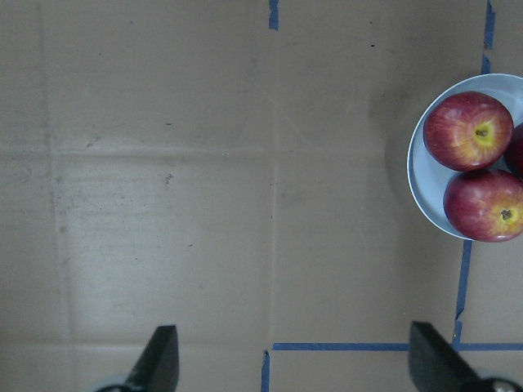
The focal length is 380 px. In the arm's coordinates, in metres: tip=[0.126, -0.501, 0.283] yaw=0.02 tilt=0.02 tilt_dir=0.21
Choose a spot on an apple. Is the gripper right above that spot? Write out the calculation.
Apple: pixel (469, 126)
Going straight down, the gripper lands at: (270, 222)
Error right in the picture ≈ 0.188 m
Error up in the picture ≈ 0.101 m
Picture right, in the arm's axes = (cos(yaw), sin(yaw)) = (cos(0.02), sin(0.02)) = (1.000, 0.020)
Picture up, in the arm's axes = (-sin(yaw), cos(yaw)) = (-0.020, 1.000)
Move = error right · picture right + error up · picture up = 0.188 · (1.000, 0.020) + 0.101 · (-0.020, 1.000) = (0.186, 0.105) m
Target = tip + move = (0.126, -0.501) + (0.186, 0.105) = (0.312, -0.396) m
Distance to move = √(0.186² + 0.105²) = 0.214 m
Lined up (within 0.02 m)? 0.214 ≥ 0.02, so no
